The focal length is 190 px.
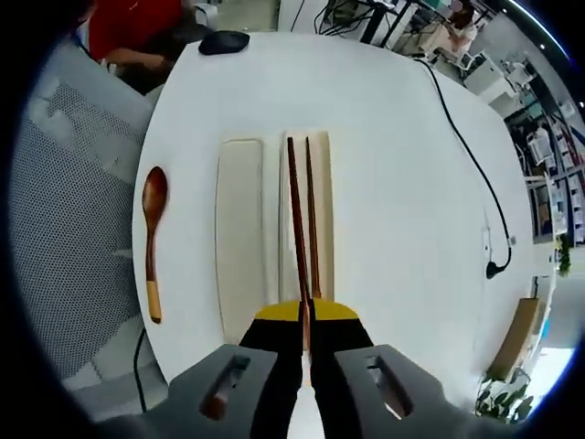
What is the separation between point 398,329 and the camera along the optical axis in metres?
0.20

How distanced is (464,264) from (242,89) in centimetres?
45.6

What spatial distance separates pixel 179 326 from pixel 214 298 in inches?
2.56

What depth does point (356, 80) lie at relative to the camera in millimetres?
266

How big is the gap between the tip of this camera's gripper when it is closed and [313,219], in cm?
9.1

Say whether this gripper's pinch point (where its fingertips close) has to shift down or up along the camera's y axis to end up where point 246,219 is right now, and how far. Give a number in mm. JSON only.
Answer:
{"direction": "up", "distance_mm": 49}

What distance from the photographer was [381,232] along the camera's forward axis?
22.1 centimetres

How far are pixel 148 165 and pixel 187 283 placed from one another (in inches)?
6.37

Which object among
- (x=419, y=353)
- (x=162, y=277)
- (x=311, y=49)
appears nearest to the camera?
(x=162, y=277)

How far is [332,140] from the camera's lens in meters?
0.23

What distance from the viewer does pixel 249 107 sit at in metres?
0.23

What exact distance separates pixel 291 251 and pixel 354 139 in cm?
16.5

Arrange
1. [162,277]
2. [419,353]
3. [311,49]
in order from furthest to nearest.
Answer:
[311,49], [419,353], [162,277]

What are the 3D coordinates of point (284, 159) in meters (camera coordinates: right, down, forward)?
(-0.020, -0.063, 0.218)

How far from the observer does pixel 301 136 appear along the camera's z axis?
0.22m

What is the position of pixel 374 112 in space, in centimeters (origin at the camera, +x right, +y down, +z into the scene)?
(11.1, -15.7, 25.6)

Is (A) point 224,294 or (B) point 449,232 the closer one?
(A) point 224,294

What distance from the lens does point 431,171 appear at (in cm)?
25.4

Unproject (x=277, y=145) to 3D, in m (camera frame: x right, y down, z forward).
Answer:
(-0.030, -0.081, 0.221)

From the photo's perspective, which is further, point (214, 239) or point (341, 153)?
point (341, 153)

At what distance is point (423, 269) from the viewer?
0.22 m

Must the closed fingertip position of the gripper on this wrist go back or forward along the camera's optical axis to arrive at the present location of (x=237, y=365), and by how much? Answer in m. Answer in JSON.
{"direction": "back", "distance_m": 0.075}

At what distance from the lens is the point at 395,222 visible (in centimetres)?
22.7

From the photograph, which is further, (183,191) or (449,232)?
(449,232)

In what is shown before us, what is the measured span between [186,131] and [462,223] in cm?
45.0

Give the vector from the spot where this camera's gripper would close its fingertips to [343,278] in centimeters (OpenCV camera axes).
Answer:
(3.4, 1.7, 7.7)

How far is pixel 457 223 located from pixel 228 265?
344 mm
